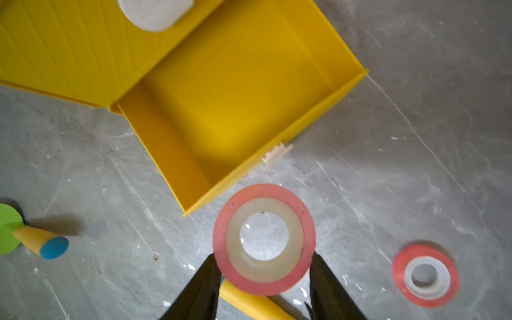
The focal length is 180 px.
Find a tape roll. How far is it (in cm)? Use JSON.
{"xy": [262, 278], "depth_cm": 9.1}
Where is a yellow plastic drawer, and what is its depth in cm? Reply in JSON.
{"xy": [264, 67], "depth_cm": 20.5}
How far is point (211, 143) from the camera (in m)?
0.217
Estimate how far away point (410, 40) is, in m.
0.182
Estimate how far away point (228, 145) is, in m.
0.213
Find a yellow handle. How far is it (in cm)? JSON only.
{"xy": [256, 307], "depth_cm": 19.2}
